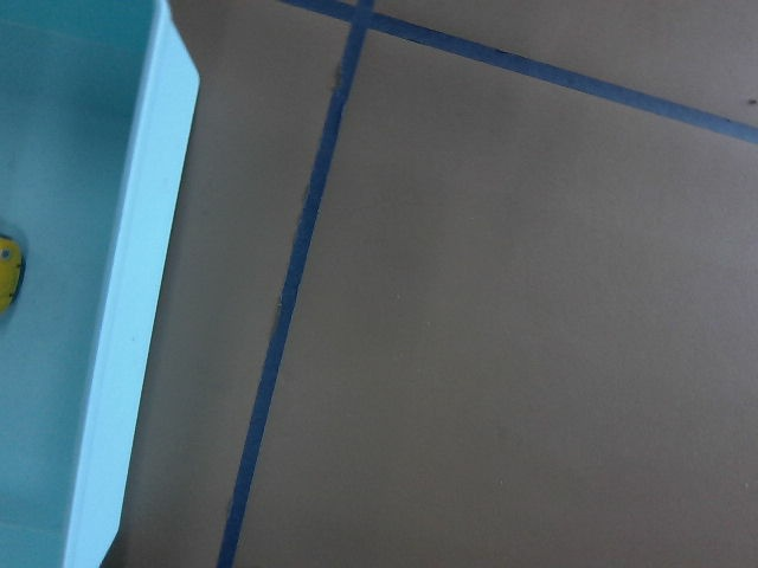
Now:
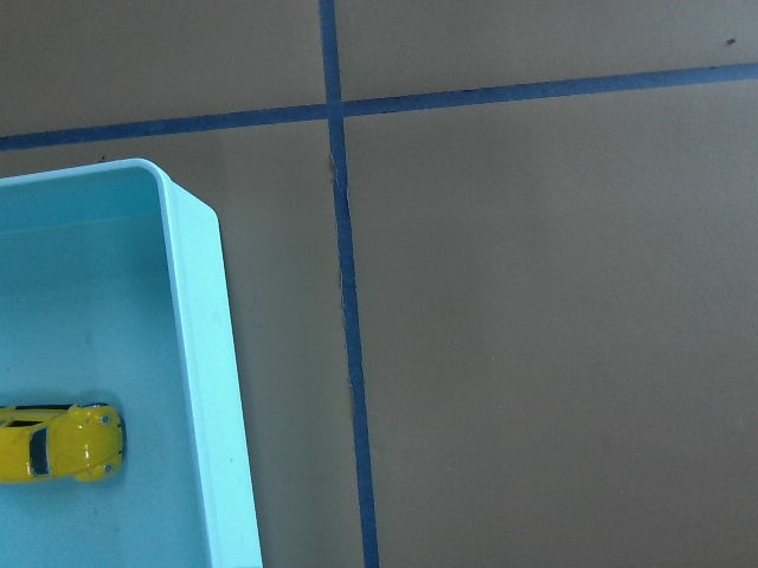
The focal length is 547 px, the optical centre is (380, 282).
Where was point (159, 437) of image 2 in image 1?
[59, 292]
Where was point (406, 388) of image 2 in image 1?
[336, 325]
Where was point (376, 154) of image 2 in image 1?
[386, 79]
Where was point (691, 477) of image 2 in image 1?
[567, 489]
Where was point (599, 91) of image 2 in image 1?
[620, 102]
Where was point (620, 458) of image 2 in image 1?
[511, 453]
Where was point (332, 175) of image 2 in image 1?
[334, 84]
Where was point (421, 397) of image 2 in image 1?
[347, 338]
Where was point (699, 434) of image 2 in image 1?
[588, 453]
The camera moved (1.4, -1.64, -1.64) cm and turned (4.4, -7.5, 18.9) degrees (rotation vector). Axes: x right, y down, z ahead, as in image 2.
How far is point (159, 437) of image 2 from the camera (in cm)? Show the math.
In image 1: (59, 292)
Lens distortion: small
Without the rotation = (59, 292) rotated by (-4.4, 7.5, -18.9) degrees = (171, 419)
Shift in y = 419 - 437 = -18 px
Pixels from centre = 419 - 282 = 137 px
Depth = (focal length * move down - pixels from centre * move ahead) / shift = (547 * (-1.64) - 137 * (-1.64)) / (-18) = (-897.08 - (-224.68)) / (-18) = -672.4 / (-18) = 37.4 cm
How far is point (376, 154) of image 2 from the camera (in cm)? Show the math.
In image 1: (386, 79)
Lens distortion: small
Without the rotation = (386, 79) rotated by (-4.4, 7.5, -18.9) degrees = (398, 122)
Shift in y = 122 - 154 = -32 px
Pixels from centre = 122 - 282 = -160 px
Depth = (focal length * move down - pixels from centre * move ahead) / shift = (547 * (-1.64) - (-160) * (-1.64)) / (-32) = (-897.08 - 262.4) / (-32) = -1159.48 / (-32) = 36.2 cm
